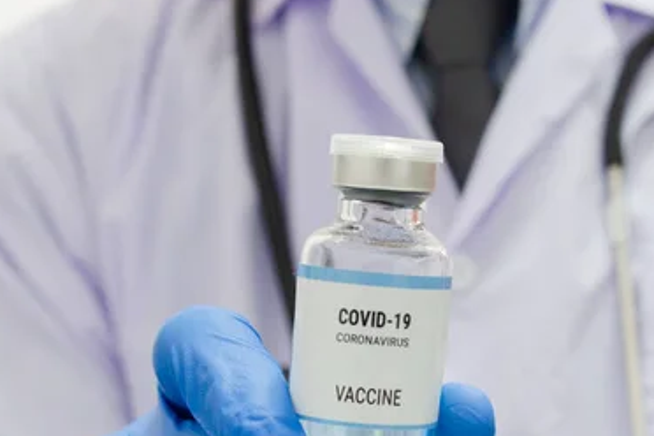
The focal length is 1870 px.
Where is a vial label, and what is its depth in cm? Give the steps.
Pixel: (370, 347)
Edges: (338, 269), (403, 428)
Apparent size = √((403 − 338)² + (428 − 269)²) = 172 px
Physical size ≈ 3.3 cm
Distance = focal length × physical size / apparent size = 1870 × 3.3 / 172 = 35.9 cm
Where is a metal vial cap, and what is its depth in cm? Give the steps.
Pixel: (385, 162)
Edges: (334, 159), (438, 166)
Apparent size = √((438 − 334)² + (166 − 159)²) = 104 px
Physical size ≈ 2.0 cm
Distance = focal length × physical size / apparent size = 1870 × 2.0 / 104 = 36.0 cm
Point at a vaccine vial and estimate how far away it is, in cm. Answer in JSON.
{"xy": [375, 308], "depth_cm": 35.4}
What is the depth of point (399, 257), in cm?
35.9
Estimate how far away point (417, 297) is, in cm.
35.7
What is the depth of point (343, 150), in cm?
35.5
